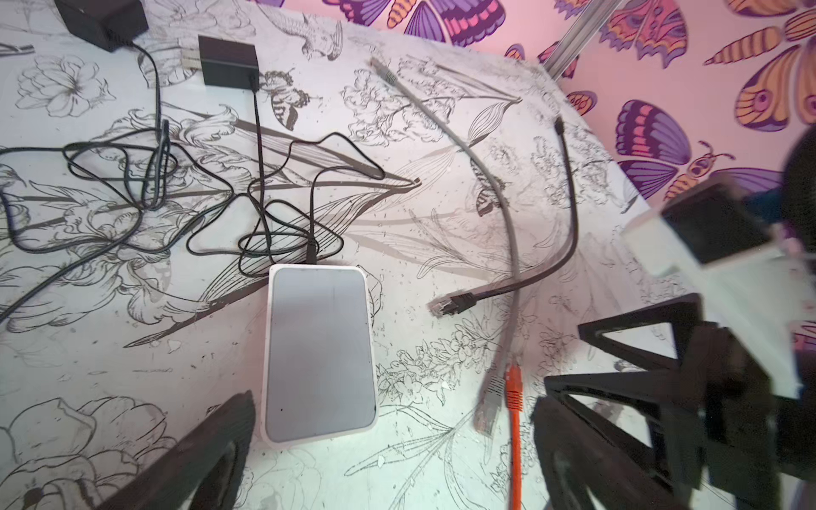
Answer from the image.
Is the target, the orange plug at column 514, row 386, left or right of where the fingers are? right
how far is the orange plug at column 514, row 386 in front of gripper along the direction its pointing
Use m. 0.100
